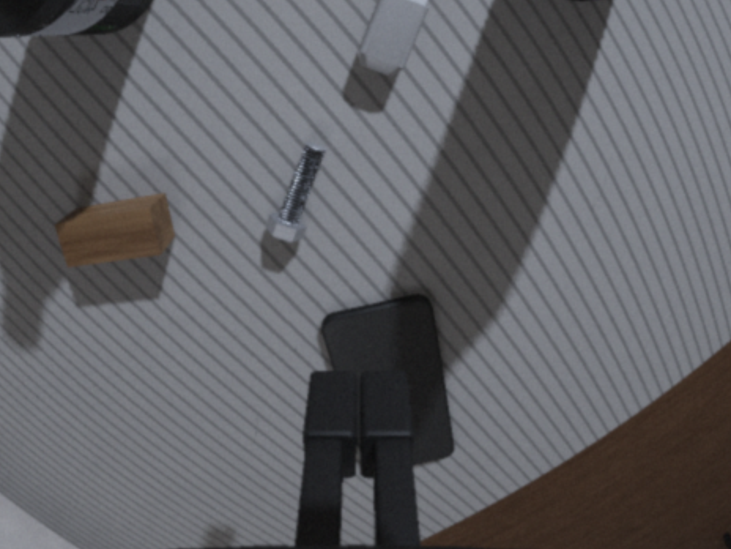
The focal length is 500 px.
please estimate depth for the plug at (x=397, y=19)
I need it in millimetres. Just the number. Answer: 213
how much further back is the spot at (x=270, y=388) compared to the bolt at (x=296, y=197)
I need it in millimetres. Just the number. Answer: 69
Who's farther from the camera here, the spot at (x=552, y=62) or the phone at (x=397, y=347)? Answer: phone at (x=397, y=347)
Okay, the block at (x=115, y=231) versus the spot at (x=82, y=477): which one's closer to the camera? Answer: block at (x=115, y=231)
